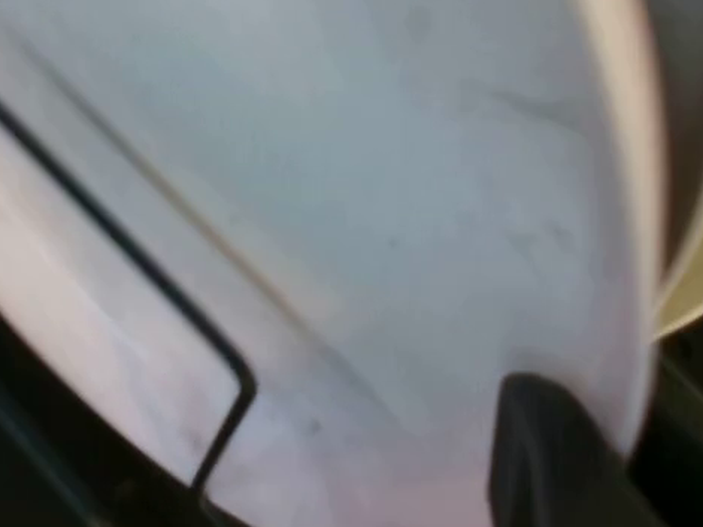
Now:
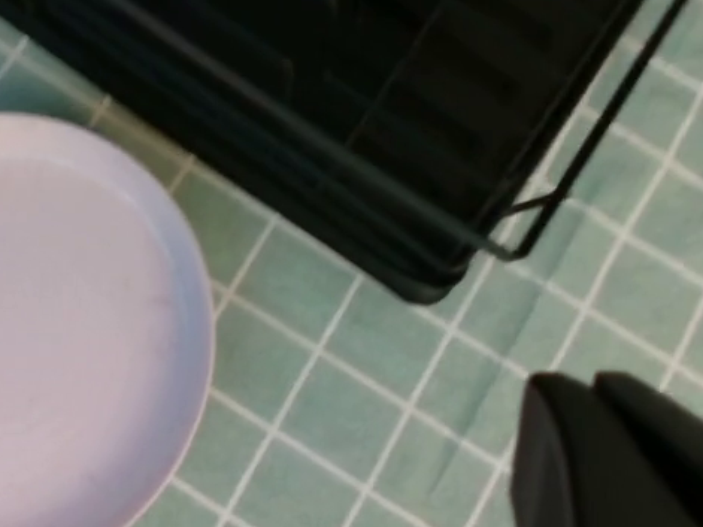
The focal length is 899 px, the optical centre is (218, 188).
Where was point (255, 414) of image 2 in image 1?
out of view
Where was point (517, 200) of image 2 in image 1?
out of view
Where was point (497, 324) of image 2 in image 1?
out of view
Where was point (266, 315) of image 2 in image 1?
out of view
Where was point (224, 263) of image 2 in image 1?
out of view
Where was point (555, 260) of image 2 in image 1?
out of view
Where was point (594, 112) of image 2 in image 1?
out of view
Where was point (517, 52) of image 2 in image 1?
out of view
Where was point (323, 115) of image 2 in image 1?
out of view
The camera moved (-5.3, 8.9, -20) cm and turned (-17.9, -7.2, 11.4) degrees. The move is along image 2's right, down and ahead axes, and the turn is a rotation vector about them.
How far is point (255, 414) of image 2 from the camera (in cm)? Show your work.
Same point in image 1: out of view, so can't triangulate
Estimated depth: about 42.5 cm
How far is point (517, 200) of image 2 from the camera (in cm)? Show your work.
Same point in image 1: out of view, so can't triangulate
Estimated depth: about 45.5 cm
